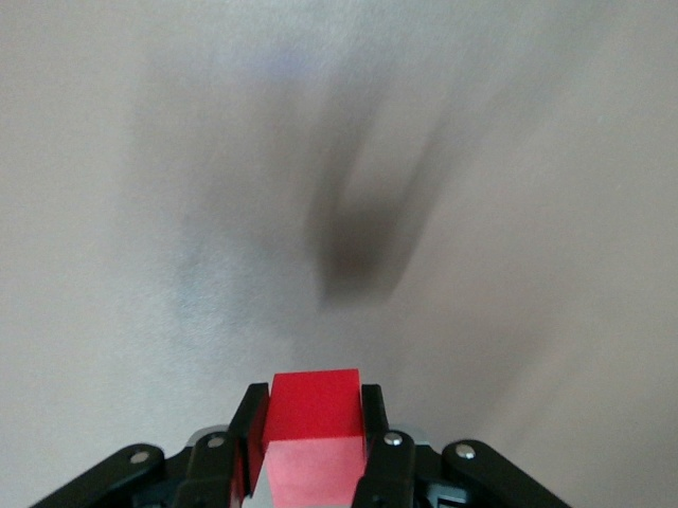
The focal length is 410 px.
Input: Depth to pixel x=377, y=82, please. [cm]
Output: Depth: 17.1 centimeters.
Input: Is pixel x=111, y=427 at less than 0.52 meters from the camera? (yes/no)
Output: yes
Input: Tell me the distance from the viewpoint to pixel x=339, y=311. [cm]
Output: About 22.0 centimeters from the camera.
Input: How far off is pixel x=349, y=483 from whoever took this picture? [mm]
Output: 145 millimeters from the camera.
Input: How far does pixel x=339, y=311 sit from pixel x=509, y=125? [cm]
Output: Estimated: 12.3 centimeters.
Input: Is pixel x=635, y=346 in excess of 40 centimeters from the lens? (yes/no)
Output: no
